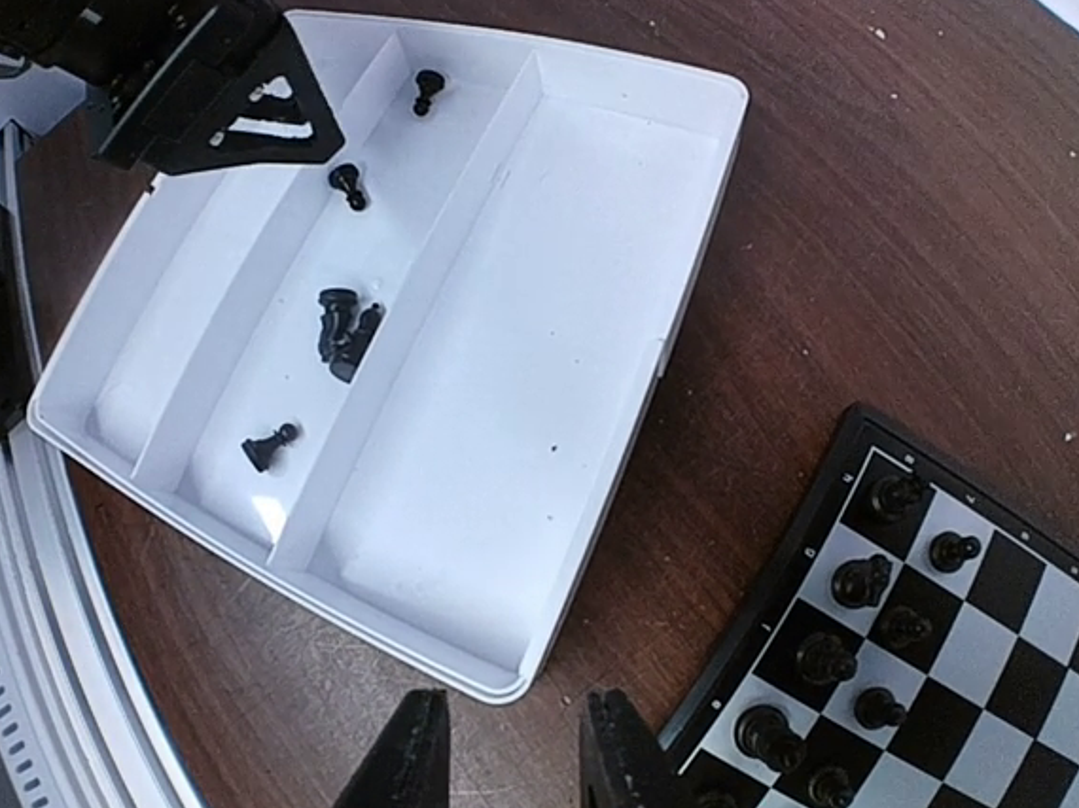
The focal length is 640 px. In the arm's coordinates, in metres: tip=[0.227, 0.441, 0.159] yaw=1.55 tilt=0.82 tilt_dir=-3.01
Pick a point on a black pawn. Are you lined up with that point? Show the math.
Black pawn: pixel (951, 551)
Spot straight below the gripper: (578, 667)
Gap right in the picture ≈ 0.140 m
Gap up in the picture ≈ 0.026 m
Picture right, in the arm's axes = (cos(yaw), sin(yaw)) = (cos(1.55), sin(1.55)) = (0.021, 1.000)
Picture up, in the arm's axes = (-sin(yaw), cos(yaw)) = (-1.000, 0.021)
Move = gap right · picture right + gap up · picture up = 0.140 · (0.021, 1.000) + 0.026 · (-1.000, 0.021) = (-0.023, 0.141) m
Target = tip + move = (0.227, 0.441) + (-0.023, 0.141) = (0.204, 0.582) m
Length of the move = √((-0.023)² + 0.141²) = 0.143 m
Lined up (within 0.02 m)? 0.143 ≥ 0.02, so no
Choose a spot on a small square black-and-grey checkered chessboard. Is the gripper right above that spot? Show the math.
Small square black-and-grey checkered chessboard: pixel (992, 752)
Spot straight below the gripper: (578, 667)
Gap right in the picture ≈ 0.161 m
Gap up in the picture ≈ -0.056 m
Picture right, in the arm's axes = (cos(yaw), sin(yaw)) = (cos(1.55), sin(1.55)) = (0.021, 1.000)
Picture up, in the arm's axes = (-sin(yaw), cos(yaw)) = (-1.000, 0.021)
Move = gap right · picture right + gap up · picture up = 0.161 · (0.021, 1.000) + (-0.056) · (-1.000, 0.021) = (0.059, 0.160) m
Target = tip + move = (0.227, 0.441) + (0.059, 0.160) = (0.286, 0.601) m
Length of the move = √(0.059² + 0.160²) = 0.171 m
Lined up (within 0.02 m)? 0.171 ≥ 0.02, so no
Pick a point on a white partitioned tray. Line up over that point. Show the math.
White partitioned tray: pixel (529, 239)
Spot straight below the gripper: (578, 667)
Gap right in the picture ≈ -0.012 m
Gap up in the picture ≈ 0.181 m
Picture right, in the arm's axes = (cos(yaw), sin(yaw)) = (cos(1.55), sin(1.55)) = (0.021, 1.000)
Picture up, in the arm's axes = (-sin(yaw), cos(yaw)) = (-1.000, 0.021)
Move = gap right · picture right + gap up · picture up = -0.012 · (0.021, 1.000) + 0.181 · (-1.000, 0.021) = (-0.181, -0.008) m
Target = tip + move = (0.227, 0.441) + (-0.181, -0.008) = (0.046, 0.433) m
Length of the move = √((-0.181)² + (-0.008)²) = 0.181 m
Lined up before moving (within 0.02 m)? 0.181 ≥ 0.02, so no
